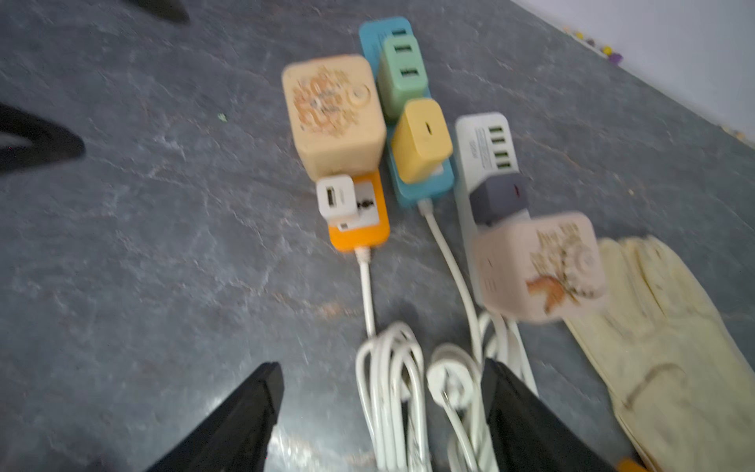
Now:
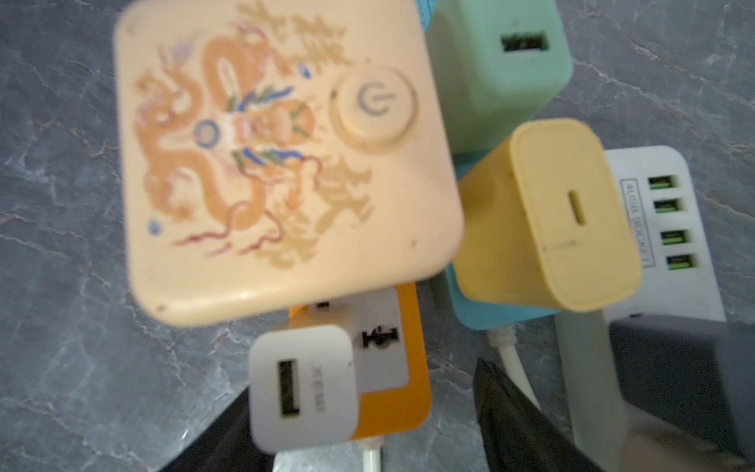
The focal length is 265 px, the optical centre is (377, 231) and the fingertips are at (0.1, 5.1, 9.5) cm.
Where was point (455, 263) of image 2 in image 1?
[398, 167]
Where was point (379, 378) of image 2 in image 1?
[365, 221]
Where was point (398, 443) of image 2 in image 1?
[378, 269]
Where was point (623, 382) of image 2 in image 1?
[474, 217]
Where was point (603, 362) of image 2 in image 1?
[470, 213]
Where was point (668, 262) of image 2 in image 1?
[498, 165]
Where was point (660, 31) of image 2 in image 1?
[512, 54]
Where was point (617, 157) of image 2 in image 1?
[473, 118]
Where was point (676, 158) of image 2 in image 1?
[501, 117]
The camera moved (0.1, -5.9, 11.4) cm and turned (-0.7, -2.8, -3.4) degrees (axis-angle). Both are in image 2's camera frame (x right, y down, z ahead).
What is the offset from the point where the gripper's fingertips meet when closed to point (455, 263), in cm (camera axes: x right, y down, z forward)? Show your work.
Same point in image 1: (398, 167)
Lens distortion: small, but non-square pixels can throw off triangulation
Depth by eye ≈ 9.6 cm
Right of the camera = (x − centre x) × depth ÷ focal length = (455 − 377) × 9.6 ÷ 265 = 2.8 cm
Down from the camera = (y − centre y) × depth ÷ focal length = (263 − 231) × 9.6 ÷ 265 = 1.2 cm
Offset = (right, down, depth) − fingertips = (2.8, 1.2, 9.6) − (0.1, 5.1, 9.5) = (2.7, -3.9, 0.1) cm
Would the fingertips close on that exact spot? no
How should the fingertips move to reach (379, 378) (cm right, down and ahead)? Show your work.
Same point in image 1: (365, 221)
Lens distortion: small, but non-square pixels can throw off triangulation
Depth by eye ≈ 9.0 cm
Right of the camera ≈ 0.1 cm
Down from the camera ≈ 4.7 cm
Offset = (right, down, depth) − fingertips = (0.1, 4.7, 9.0) − (0.1, 5.1, 9.5) = (0.0, -0.4, -0.5) cm
Would the fingertips close on that exact spot? yes
